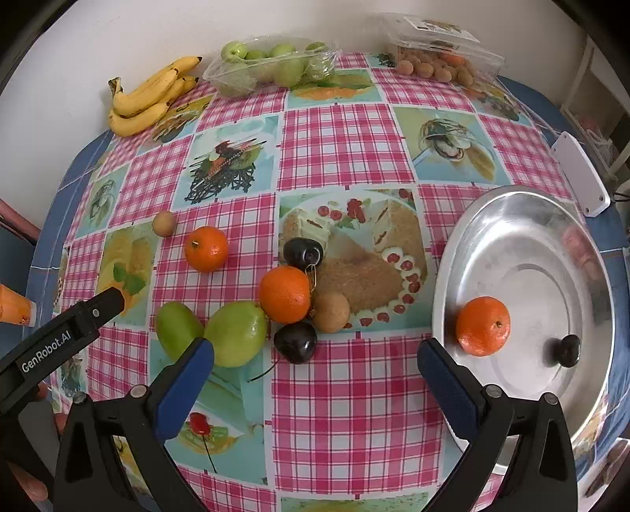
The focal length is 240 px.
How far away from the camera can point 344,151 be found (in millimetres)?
213

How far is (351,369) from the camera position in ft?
0.509

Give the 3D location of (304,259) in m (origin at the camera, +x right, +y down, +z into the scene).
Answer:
(-0.006, -0.007, 0.161)

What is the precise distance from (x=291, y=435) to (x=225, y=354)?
76 millimetres

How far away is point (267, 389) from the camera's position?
0.516 feet

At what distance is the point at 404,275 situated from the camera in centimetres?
17.0

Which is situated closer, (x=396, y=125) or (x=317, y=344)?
(x=317, y=344)

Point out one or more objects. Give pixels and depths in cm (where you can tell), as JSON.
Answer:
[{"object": "punnet", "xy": [440, 59]}, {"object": "lone longan", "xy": [164, 223], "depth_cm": 19.7}, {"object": "box", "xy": [581, 173]}, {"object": "cherry", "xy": [568, 350]}, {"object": "metal plate", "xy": [551, 236]}, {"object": "orange", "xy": [285, 294], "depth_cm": 14.5}]

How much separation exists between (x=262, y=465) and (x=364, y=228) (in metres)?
0.203

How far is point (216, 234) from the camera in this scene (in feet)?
0.575

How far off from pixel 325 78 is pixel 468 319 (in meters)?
0.325

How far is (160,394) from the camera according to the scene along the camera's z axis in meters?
0.062

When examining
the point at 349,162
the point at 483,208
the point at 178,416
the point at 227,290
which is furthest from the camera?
the point at 349,162

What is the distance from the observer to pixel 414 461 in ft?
0.406

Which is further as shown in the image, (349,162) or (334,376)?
(349,162)

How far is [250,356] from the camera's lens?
14.3 cm

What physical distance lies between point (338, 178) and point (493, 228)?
0.144 m

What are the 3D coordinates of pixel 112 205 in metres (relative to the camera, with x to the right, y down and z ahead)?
(-0.295, -0.095, 0.252)
